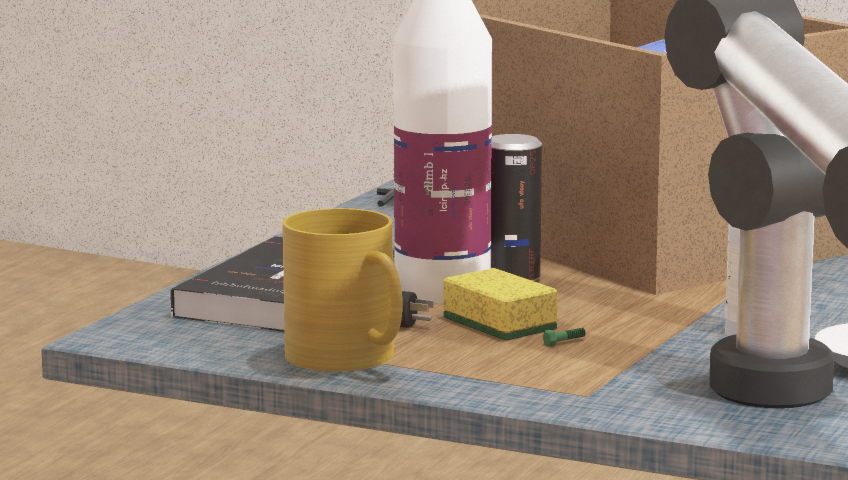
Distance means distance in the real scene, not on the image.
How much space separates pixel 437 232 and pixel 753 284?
36.3 cm

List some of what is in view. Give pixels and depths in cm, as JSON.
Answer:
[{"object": "can", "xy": [516, 204], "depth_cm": 208.2}, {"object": "mug", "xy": [340, 289], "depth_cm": 184.3}]

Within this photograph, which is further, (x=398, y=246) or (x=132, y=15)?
(x=132, y=15)

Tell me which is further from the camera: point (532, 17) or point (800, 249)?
point (532, 17)

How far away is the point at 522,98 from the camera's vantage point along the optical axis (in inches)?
86.51

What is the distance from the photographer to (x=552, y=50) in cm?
214.8

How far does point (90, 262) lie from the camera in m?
5.325

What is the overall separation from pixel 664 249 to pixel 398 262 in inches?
9.52

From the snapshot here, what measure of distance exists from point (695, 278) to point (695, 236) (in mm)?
40

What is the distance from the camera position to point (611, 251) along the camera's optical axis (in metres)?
2.120

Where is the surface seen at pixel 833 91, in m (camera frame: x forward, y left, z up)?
(1.581, -0.284, 0.103)

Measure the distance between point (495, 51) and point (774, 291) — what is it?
548 mm

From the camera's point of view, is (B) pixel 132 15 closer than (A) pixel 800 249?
No

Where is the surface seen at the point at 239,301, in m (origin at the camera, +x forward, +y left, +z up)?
(1.983, 0.160, -0.053)

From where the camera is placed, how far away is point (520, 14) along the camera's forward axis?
2389 millimetres

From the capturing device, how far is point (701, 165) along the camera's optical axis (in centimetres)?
207.6

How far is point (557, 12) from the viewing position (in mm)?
2417

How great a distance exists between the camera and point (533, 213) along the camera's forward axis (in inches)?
82.33
